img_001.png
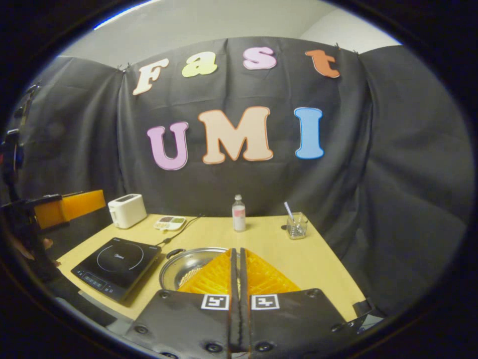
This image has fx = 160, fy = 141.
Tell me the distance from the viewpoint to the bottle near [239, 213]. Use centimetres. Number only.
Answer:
71.0
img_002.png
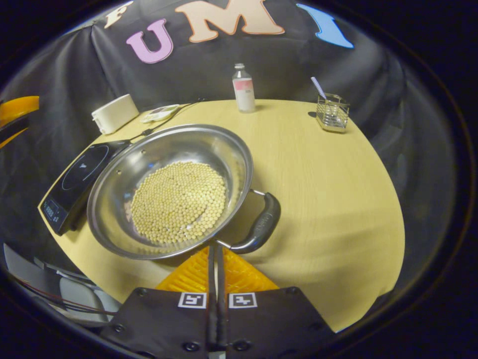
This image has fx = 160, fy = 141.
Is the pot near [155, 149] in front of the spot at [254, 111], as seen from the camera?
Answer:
yes
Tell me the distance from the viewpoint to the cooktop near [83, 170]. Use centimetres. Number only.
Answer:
28.9
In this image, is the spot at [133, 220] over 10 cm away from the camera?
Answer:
yes
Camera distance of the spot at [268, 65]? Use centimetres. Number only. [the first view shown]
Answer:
71.3
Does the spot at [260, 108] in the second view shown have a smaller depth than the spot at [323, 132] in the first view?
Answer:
yes
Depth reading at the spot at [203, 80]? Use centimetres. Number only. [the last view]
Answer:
57.2
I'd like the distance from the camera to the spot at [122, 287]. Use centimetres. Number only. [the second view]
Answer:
13.6
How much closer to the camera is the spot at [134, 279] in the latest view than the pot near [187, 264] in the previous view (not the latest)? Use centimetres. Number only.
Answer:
27.9
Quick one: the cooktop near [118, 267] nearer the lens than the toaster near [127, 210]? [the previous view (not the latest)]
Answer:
yes
